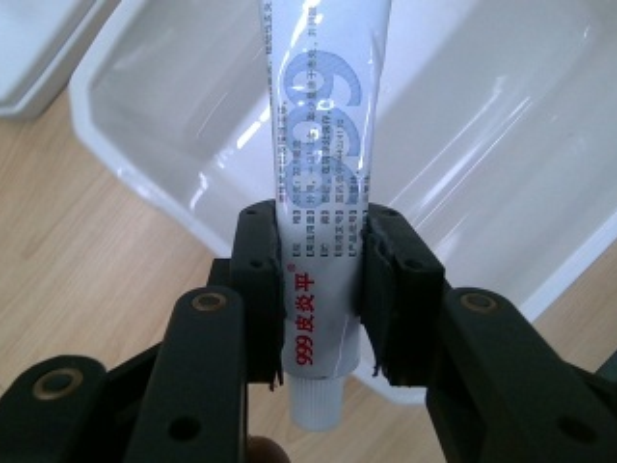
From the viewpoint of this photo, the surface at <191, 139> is 10 in away.
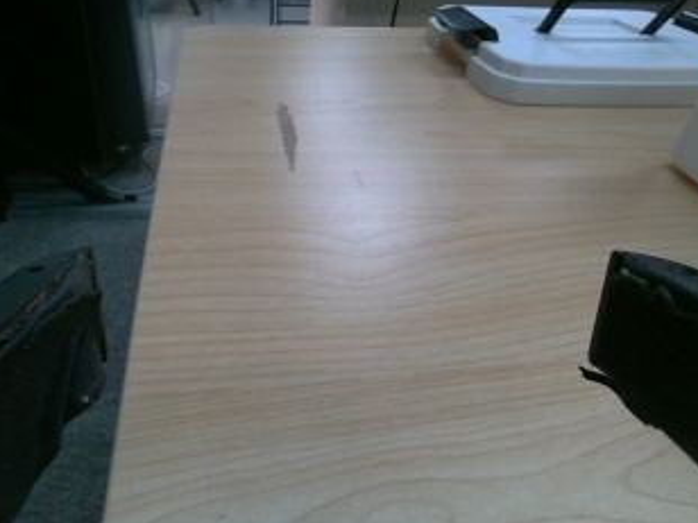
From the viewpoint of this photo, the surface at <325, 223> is 9 in away.
